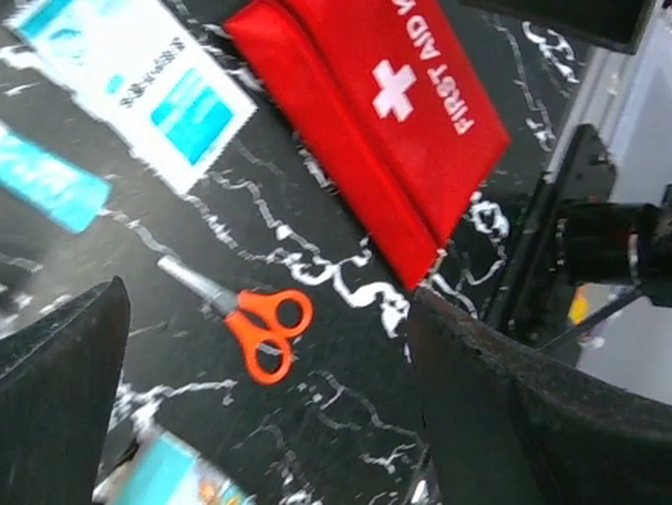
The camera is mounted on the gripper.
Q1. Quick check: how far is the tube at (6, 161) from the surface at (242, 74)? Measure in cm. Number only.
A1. 12.1

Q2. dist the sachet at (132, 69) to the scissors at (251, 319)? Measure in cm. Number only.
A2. 13.1

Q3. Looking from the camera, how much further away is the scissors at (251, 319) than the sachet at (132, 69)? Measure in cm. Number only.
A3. 5.2

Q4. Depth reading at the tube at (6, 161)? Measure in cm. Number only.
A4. 21.3

